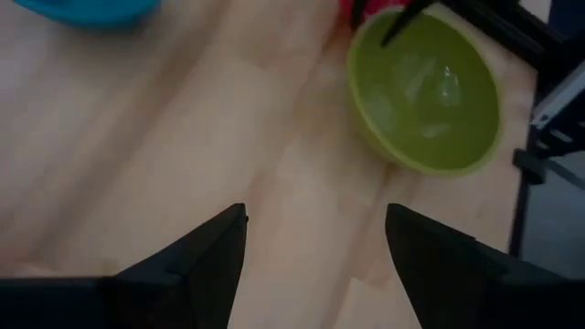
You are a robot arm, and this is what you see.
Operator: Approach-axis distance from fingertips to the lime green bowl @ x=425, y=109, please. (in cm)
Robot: The lime green bowl @ x=425, y=109 is 30.1 cm ahead.
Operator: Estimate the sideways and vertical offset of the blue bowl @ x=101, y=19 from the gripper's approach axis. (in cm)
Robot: It's 17.1 cm left and 8.8 cm up.
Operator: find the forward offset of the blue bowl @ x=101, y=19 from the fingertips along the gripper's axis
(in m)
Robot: About 0.171 m, forward only.
